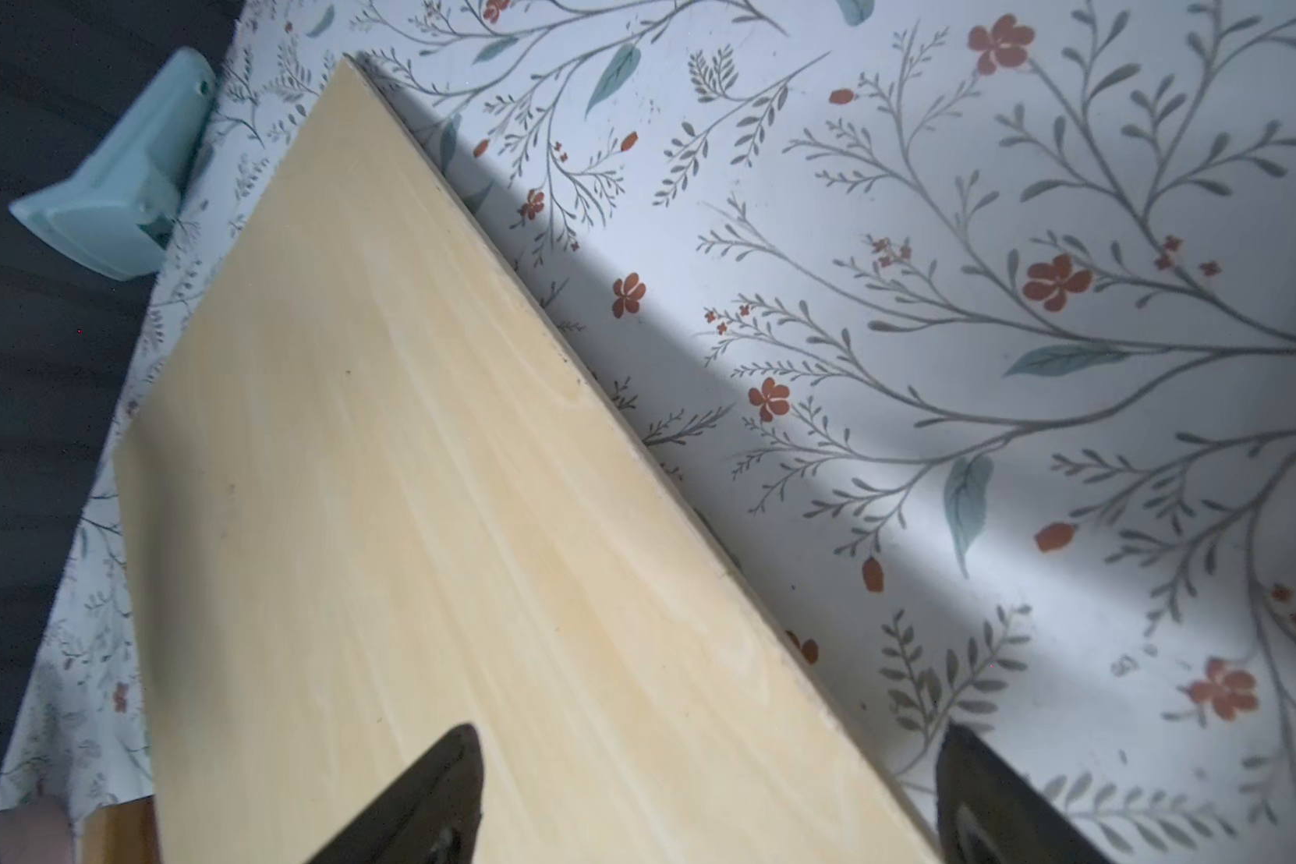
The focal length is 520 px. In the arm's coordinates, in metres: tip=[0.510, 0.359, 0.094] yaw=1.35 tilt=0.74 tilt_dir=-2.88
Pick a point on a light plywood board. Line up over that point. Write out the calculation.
Light plywood board: at (419, 550)
Spot straight below the gripper: (778, 707)
Gap right in the picture ≈ -0.142 m
Gap up in the picture ≈ 0.036 m
Picture right, in the arm's axes = (cos(yaw), sin(yaw)) = (cos(1.35), sin(1.35)) = (0.219, 0.976)
Picture up, in the arm's axes = (-sin(yaw), cos(yaw)) = (-0.976, 0.219)
Move = gap right * picture right + gap up * picture up = -0.142 * (0.219, 0.976) + 0.036 * (-0.976, 0.219) = (-0.066, -0.131) m
Target = tip + move = (0.510, 0.359) + (-0.066, -0.131) = (0.444, 0.228) m
Length of the move = sqrt((-0.066)^2 + (-0.131)^2) = 0.147 m
Lined up already (within 0.02 m)? 0.147 >= 0.02, so no
